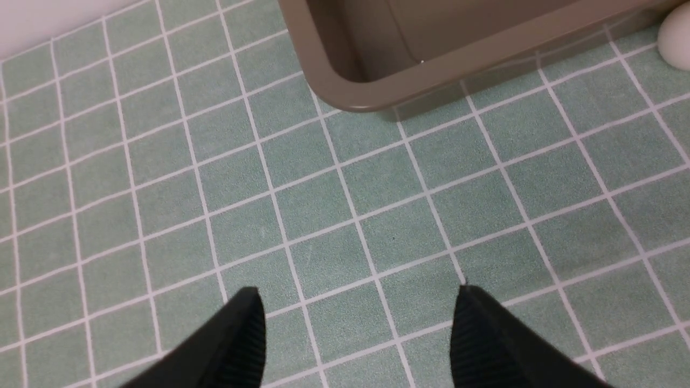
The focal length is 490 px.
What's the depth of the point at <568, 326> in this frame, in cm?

26.6 centimeters.

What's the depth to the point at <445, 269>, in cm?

28.6 centimeters.

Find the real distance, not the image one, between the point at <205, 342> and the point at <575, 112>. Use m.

0.281 meters.

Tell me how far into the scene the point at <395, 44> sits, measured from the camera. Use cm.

33.5 centimeters.

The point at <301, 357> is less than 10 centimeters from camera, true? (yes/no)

No.

